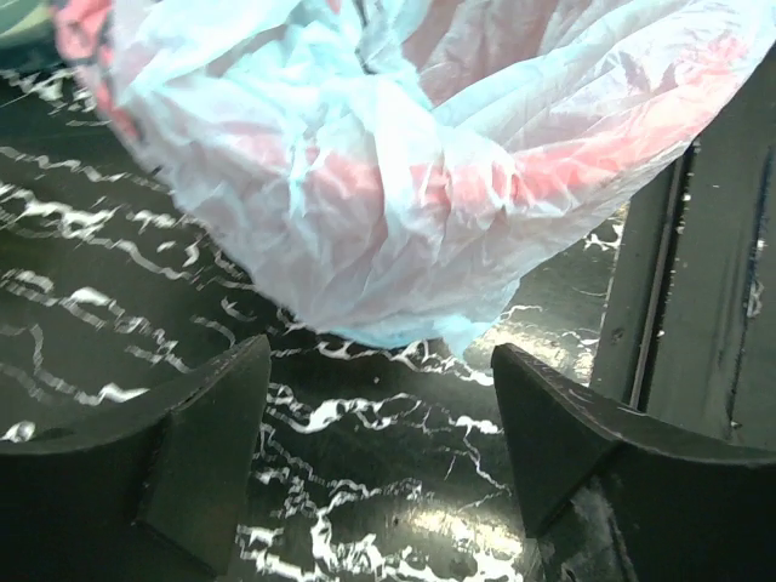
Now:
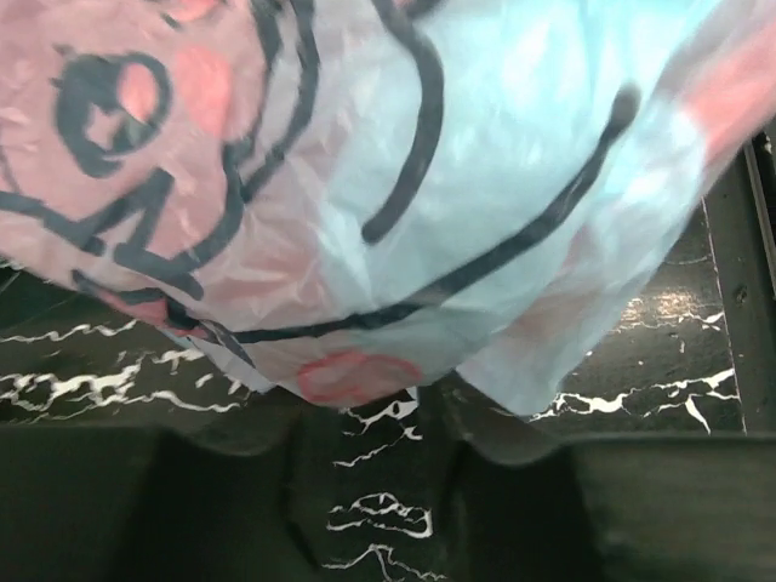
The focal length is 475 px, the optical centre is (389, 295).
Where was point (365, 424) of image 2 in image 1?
[288, 329]
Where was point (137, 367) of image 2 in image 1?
[110, 215]
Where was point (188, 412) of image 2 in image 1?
[141, 269]
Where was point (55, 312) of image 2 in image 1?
[48, 142]
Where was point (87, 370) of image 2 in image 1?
[65, 200]
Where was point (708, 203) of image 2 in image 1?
[621, 254]
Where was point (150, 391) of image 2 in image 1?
[116, 237]
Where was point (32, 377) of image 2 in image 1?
[11, 189]
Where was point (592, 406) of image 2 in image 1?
[472, 376]
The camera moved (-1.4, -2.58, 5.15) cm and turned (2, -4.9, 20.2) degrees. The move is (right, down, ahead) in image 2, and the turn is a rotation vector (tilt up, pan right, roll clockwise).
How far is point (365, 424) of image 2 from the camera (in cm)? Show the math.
In image 1: (288, 329)
Lens distortion: small
Without the rotation = (288, 329) rotated by (-2, 4.9, -20.2) degrees = (349, 370)
Shift in y = 370 - 424 = -54 px
Pixels from centre = 370 - 295 = 75 px
Depth = (focal length × move down - pixels from centre × move ahead) / shift = (475 × (-2.58) - 75 × 5.15) / (-54) = (-1225.5 - 386.25) / (-54) = -1611.75 / (-54) = 29.8 cm
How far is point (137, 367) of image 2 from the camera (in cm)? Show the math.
In image 1: (110, 215)
Lens distortion: small
Without the rotation = (110, 215) rotated by (-2, 4.9, -20.2) degrees = (155, 324)
Shift in y = 324 - 367 = -43 px
Pixels from centre = 324 - 295 = 29 px
Depth = (focal length × move down - pixels from centre × move ahead) / shift = (475 × (-2.58) - 29 × 5.15) / (-43) = (-1225.5 - 149.35) / (-43) = -1374.85 / (-43) = 32.0 cm
